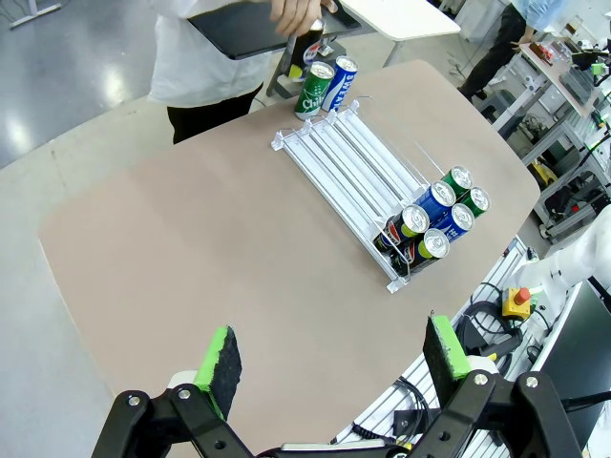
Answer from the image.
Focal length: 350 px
Q: If I'm looking through this camera, how far away is the point at x=490, y=425 (mm)? Roughly is fine.
A: 88
Q: Is the point at x=353, y=248 nearer the camera than the point at x=320, y=396, or is it the reverse?
A: point at x=320, y=396
Q: how far is it the point at x=353, y=248 to the point at x=320, y=396
[mm] Roughly is fine.
A: 275
Q: What's the z-distance of the point at x=258, y=250 from the camera (mm)? Roughly is fine.
A: 589
Q: What's the depth of the point at x=372, y=112 in this frame (mm)? Roughly is fine.
A: 817
